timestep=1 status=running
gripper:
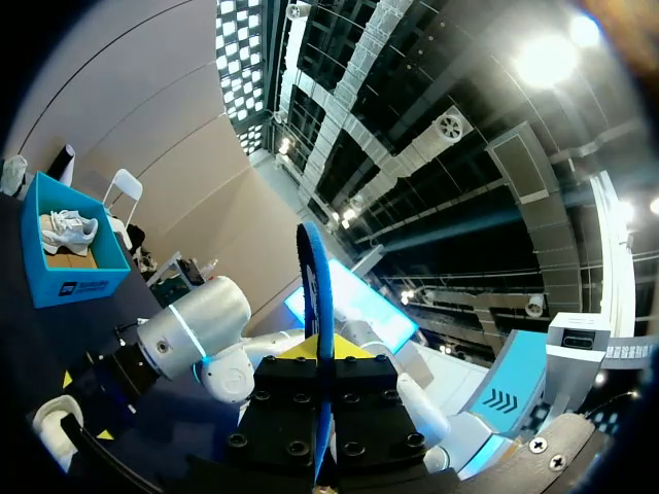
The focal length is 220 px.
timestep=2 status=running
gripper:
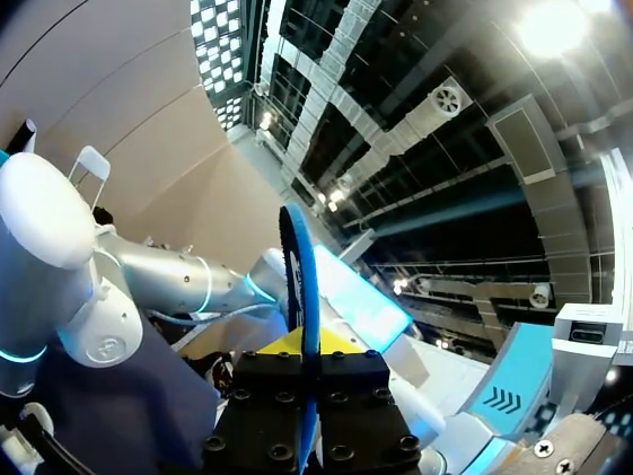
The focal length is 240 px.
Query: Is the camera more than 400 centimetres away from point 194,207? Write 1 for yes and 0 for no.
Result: 0
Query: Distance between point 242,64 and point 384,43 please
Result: 546 centimetres.
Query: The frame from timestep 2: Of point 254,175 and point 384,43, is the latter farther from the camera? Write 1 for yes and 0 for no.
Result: 1
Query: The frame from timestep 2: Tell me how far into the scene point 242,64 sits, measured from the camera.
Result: 683 centimetres.
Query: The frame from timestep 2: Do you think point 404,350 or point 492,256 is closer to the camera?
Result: Point 404,350.
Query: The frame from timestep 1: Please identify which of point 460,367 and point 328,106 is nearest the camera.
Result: Point 460,367.
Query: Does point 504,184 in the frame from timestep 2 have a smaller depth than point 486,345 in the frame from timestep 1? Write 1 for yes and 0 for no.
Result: 1
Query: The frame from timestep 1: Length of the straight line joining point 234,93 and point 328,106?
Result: 345 centimetres.
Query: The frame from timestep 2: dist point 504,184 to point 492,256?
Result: 232 centimetres.
